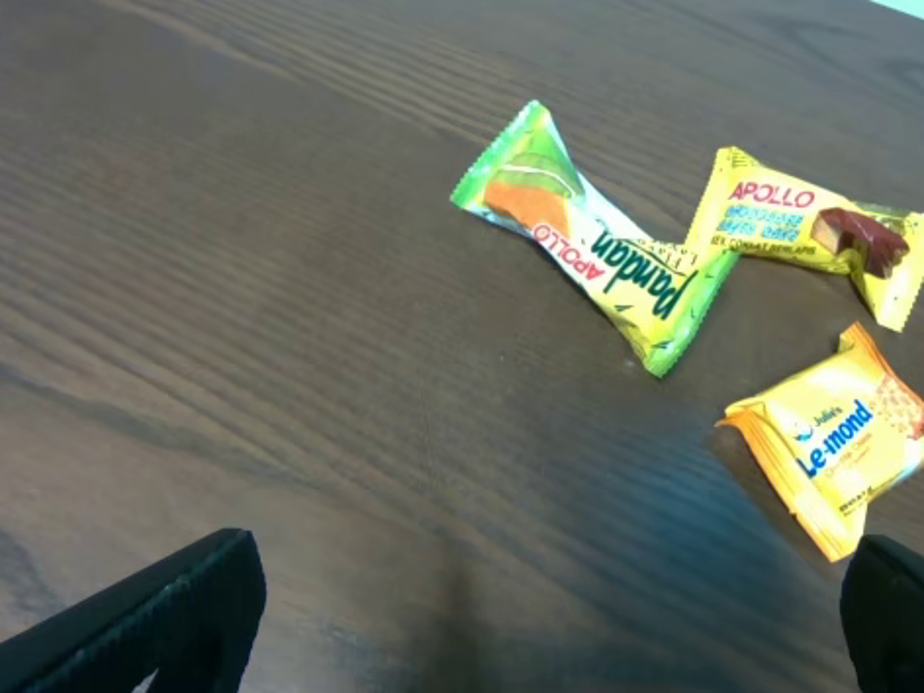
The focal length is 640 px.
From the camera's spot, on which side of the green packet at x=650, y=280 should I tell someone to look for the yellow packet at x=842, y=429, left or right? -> Right.
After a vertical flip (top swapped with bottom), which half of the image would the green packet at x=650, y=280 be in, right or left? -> Right.
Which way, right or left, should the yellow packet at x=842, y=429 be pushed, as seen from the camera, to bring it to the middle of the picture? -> Left.
